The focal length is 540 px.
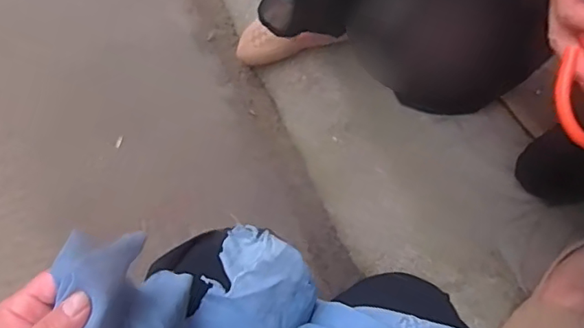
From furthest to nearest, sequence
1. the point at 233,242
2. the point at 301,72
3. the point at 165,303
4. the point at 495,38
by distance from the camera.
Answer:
the point at 301,72, the point at 495,38, the point at 233,242, the point at 165,303

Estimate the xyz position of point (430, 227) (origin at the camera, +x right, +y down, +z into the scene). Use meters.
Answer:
(0.222, 0.108, 0.913)

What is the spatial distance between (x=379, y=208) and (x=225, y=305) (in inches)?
20.10

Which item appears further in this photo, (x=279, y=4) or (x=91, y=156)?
(x=91, y=156)

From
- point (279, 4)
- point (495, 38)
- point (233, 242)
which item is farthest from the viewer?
point (495, 38)

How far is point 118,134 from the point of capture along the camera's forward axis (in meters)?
0.996

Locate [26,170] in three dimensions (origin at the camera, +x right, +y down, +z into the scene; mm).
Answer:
(-495, 11, 951)

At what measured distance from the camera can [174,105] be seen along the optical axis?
101.8 cm

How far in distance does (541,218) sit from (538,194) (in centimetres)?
3.7

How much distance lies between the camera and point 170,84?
3.352 ft

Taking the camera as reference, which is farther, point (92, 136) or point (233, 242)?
point (92, 136)

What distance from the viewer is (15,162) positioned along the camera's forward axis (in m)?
0.953

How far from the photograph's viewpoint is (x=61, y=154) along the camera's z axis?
3.171 ft

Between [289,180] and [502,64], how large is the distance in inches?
14.89

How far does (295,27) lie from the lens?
0.821m

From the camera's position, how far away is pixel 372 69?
97.0cm

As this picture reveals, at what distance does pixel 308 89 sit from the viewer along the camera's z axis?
3.253 ft

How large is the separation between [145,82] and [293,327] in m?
0.664

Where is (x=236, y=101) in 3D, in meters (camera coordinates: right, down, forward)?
(-0.109, -0.114, 1.028)

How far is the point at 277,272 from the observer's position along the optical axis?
473 millimetres

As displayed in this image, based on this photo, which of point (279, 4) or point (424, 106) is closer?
point (279, 4)

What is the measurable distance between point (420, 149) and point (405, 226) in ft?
0.421

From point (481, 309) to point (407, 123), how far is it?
0.319 meters
